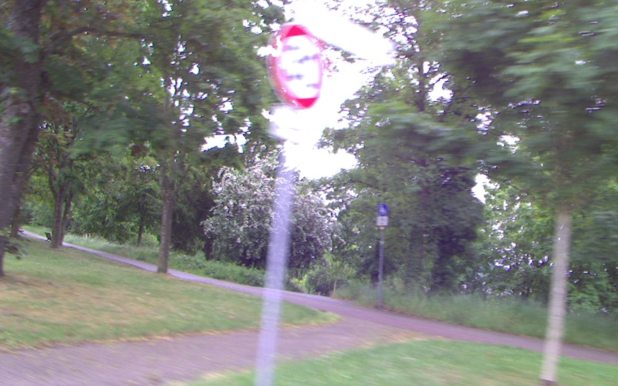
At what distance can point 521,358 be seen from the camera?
340 inches

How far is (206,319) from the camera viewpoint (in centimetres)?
1020

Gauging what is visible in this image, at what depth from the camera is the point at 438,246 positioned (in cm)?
1982

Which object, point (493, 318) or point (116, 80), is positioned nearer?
point (116, 80)

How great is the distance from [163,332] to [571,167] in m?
6.22

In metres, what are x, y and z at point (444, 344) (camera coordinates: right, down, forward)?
(2.65, 2.83, 10.31)

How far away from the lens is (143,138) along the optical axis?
9.98 meters

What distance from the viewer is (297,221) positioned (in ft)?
96.0

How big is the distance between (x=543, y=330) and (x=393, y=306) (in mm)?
4825

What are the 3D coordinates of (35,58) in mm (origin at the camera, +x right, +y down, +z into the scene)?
(-3958, -1854, 8843)

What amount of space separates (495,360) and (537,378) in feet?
4.09

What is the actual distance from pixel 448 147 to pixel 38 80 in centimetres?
662

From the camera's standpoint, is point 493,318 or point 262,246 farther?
point 262,246

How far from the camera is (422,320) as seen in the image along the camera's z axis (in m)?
15.3

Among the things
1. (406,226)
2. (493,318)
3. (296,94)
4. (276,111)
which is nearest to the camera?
(276,111)

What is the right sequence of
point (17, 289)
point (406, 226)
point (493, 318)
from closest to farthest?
point (17, 289) → point (493, 318) → point (406, 226)

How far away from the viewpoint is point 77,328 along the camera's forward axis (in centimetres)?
780

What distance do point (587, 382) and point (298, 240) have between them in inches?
909

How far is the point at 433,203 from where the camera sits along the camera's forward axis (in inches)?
700

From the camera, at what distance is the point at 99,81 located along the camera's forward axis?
1057 cm

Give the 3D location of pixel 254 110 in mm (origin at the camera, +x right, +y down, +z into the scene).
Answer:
(-968, -1431, 10531)

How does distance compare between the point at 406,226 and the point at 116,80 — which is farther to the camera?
the point at 406,226

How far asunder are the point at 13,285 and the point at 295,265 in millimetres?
20732
